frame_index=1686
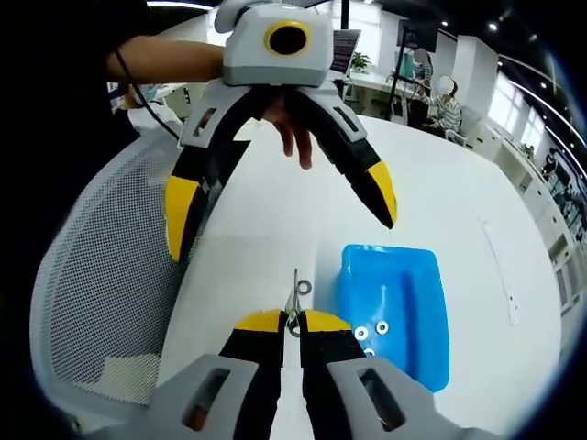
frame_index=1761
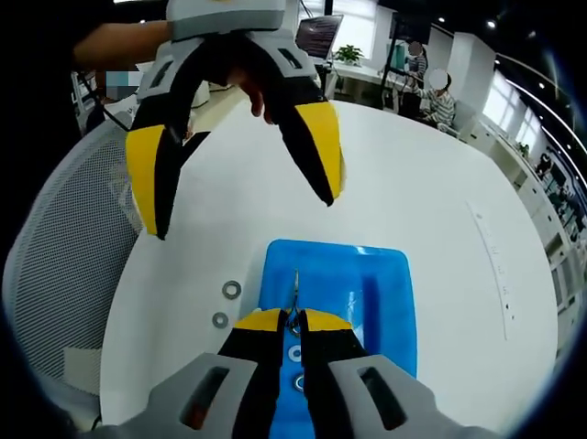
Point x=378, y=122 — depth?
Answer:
Relative to the camera, point x=378, y=122 sits at a depth of 47.3 cm.
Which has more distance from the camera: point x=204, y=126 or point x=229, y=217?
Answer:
Of point x=229, y=217 and point x=204, y=126, the one sitting further away is point x=204, y=126.
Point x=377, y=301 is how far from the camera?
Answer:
Point x=377, y=301 lies at roughly 17.1 cm from the camera.
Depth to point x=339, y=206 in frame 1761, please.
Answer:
The distance from the camera to point x=339, y=206 in frame 1761 comes out to 25.7 cm.
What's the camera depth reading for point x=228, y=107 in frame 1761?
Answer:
The camera is separated from point x=228, y=107 in frame 1761 by 237.2 cm.
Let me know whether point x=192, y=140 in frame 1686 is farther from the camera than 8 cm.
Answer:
Yes
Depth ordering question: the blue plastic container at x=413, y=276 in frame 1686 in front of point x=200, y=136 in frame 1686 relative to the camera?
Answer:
No
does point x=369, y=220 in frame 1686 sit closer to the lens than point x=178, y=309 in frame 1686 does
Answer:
No
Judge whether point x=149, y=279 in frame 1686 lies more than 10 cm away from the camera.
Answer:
Yes
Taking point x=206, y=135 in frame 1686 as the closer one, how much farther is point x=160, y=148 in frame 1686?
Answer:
The distance from the camera to point x=160, y=148 in frame 1686 minus the distance to point x=206, y=135 in frame 1686 comes out to 11.5 cm.
